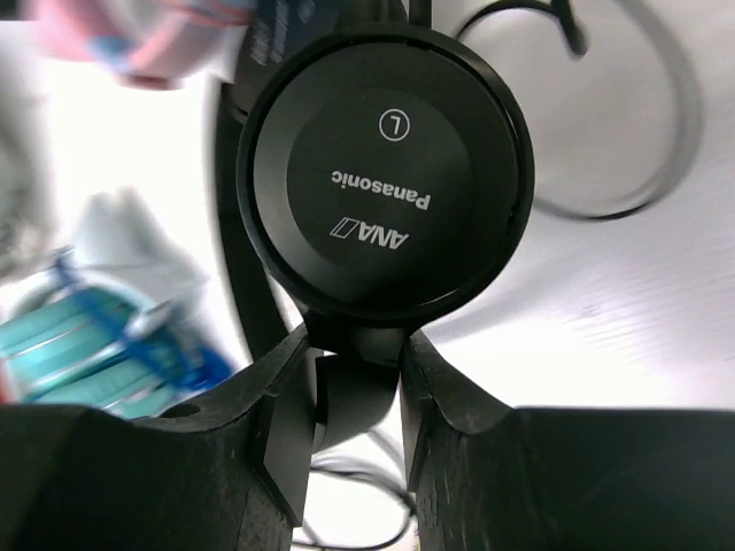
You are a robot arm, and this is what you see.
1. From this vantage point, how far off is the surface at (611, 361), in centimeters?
19.0 centimeters
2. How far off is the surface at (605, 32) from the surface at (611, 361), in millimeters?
127 millimeters
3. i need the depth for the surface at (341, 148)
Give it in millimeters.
95 millimeters
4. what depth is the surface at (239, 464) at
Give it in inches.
2.4 inches
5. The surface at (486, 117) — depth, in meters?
0.095 meters
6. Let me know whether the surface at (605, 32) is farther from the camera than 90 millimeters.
yes
